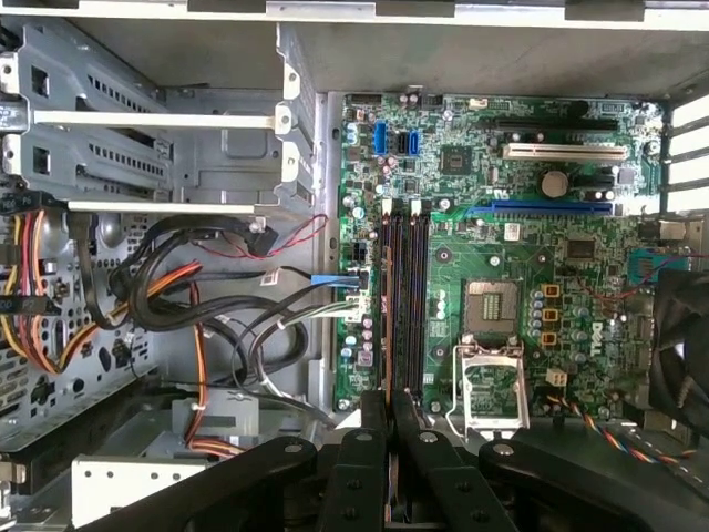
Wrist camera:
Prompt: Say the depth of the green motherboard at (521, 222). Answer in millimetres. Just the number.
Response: 330

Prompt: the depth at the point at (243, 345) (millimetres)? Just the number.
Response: 315

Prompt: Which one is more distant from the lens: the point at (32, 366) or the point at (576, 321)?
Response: point at (576, 321)

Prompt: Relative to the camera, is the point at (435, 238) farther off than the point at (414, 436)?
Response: Yes

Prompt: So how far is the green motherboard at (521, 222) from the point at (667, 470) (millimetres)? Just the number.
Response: 192

